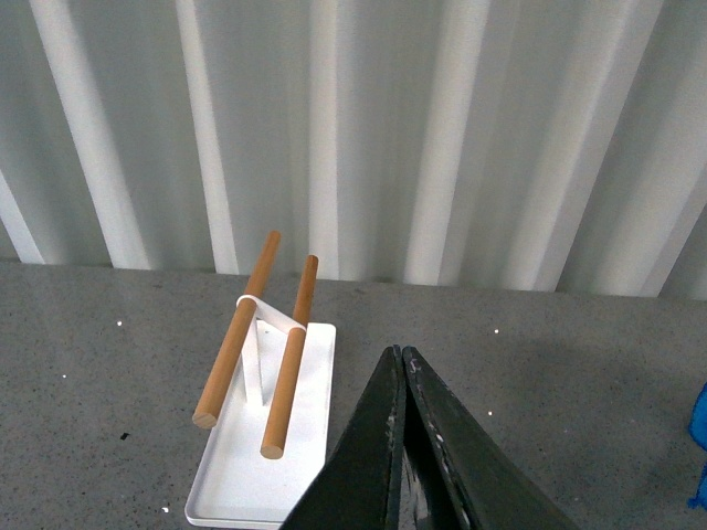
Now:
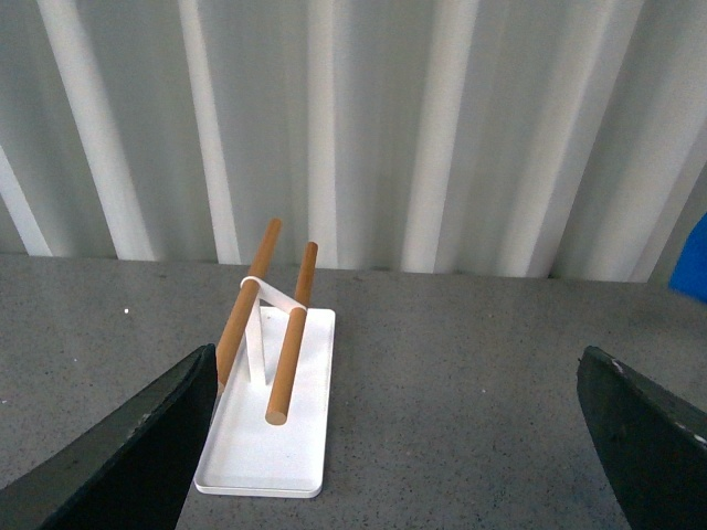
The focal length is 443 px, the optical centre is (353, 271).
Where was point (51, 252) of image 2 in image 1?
[43, 259]
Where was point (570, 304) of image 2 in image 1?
[579, 319]
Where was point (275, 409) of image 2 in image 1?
[271, 442]
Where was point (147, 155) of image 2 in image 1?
[143, 161]
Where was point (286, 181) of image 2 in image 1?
[287, 189]
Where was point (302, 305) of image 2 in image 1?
[301, 325]
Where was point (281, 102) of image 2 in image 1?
[282, 108]
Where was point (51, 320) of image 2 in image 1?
[41, 333]
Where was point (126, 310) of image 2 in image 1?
[119, 323]
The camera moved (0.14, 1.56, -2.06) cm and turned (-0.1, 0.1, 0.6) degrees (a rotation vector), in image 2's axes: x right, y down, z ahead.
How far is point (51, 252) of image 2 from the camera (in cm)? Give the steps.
In image 1: (43, 259)
Lens distortion: small
With the camera's turn undone = (43, 259) rotated by (0.1, -0.1, -0.6) degrees = (42, 261)
Shift in x = 42 - 51 = -9 px, too small to triangulate
Depth ~ 67.1 cm
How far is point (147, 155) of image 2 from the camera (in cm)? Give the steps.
In image 1: (143, 161)
Lens distortion: small
With the camera's turn undone = (143, 161) rotated by (0.1, -0.1, -0.6) degrees = (141, 162)
Shift in y = 162 - 155 = 7 px, too small to triangulate
Depth ~ 60.7 cm
